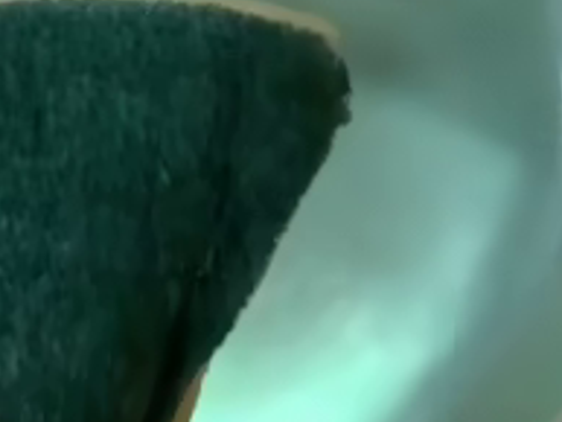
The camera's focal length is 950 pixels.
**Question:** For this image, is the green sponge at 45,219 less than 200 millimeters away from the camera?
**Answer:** Yes.

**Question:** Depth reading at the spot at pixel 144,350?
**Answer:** 91 millimeters.

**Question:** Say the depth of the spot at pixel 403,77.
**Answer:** 188 millimeters.

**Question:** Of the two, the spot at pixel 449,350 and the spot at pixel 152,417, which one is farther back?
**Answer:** The spot at pixel 449,350.

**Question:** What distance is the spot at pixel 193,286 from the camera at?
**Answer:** 94 millimeters.

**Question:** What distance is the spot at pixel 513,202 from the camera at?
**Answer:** 208 millimeters.

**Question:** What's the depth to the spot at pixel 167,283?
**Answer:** 93 millimeters.

